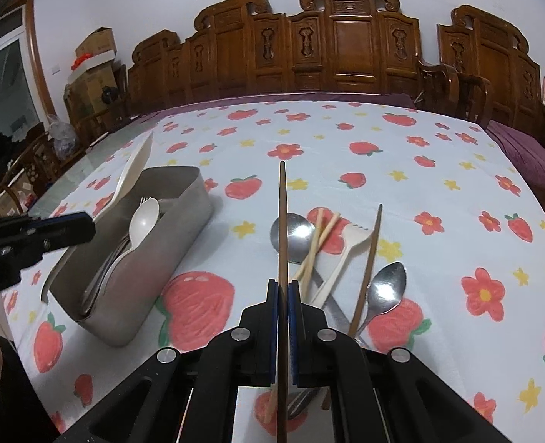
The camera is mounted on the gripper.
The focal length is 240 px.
1. Which has the larger distance to the camera, the white plastic fork near (349, 244) or the spot at (269, 303)?
The white plastic fork near (349, 244)
2. From the camera's point of view, is the large metal spoon near (298, 240) more than 20 inches away? Yes or no?
No
3. Is the small metal spoon near (386, 286) farther from the camera than the white cloth near (457, 209), or is it the other way around?
The white cloth
